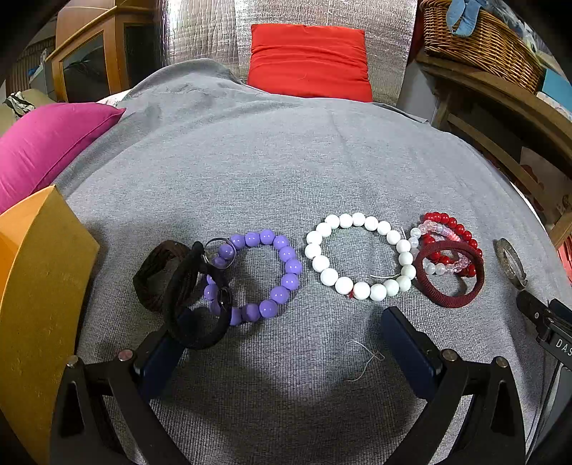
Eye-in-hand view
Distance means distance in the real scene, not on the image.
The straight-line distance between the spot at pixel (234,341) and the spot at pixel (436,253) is thirteen centimetres.
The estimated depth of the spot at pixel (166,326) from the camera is eight centimetres.
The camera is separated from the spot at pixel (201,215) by fifteen centimetres.
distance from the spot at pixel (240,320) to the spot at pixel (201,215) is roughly nine centimetres
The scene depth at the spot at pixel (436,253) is twelve centimetres.
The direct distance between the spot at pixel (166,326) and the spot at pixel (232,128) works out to twenty-six centimetres.
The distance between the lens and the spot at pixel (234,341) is ten centimetres.
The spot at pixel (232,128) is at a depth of twenty-six centimetres.
